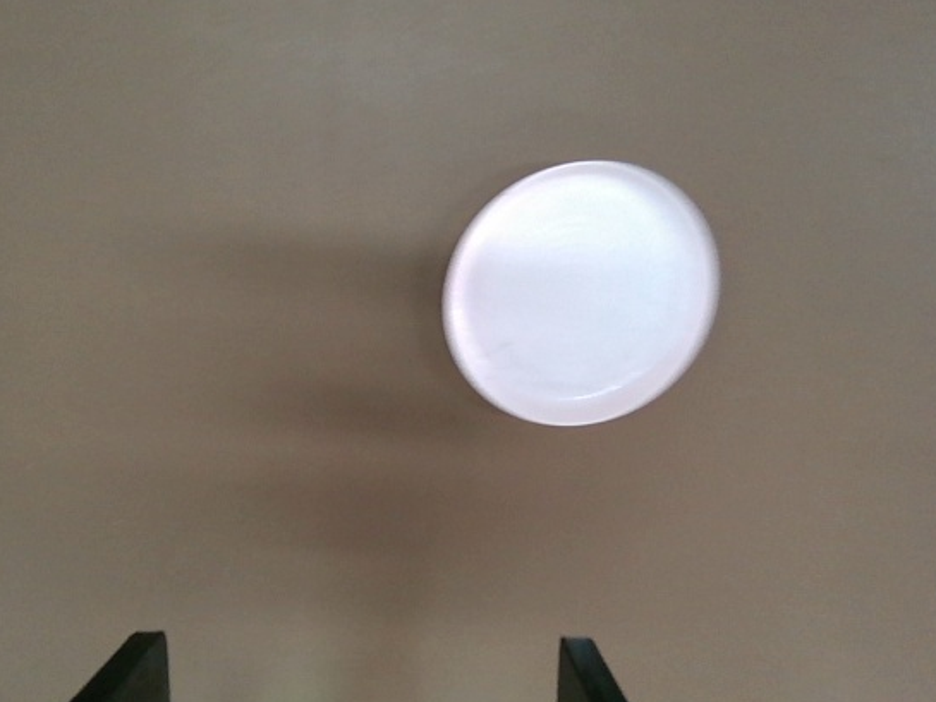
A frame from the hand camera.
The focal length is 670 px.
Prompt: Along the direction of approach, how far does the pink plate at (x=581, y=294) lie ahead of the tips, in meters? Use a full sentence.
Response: Looking down the gripper's axis, the fingertips are behind the pink plate at (x=581, y=294) by 0.323 meters.

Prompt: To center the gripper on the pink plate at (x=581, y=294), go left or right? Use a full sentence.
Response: In the photo, the pink plate at (x=581, y=294) is found to the right of the gripper.

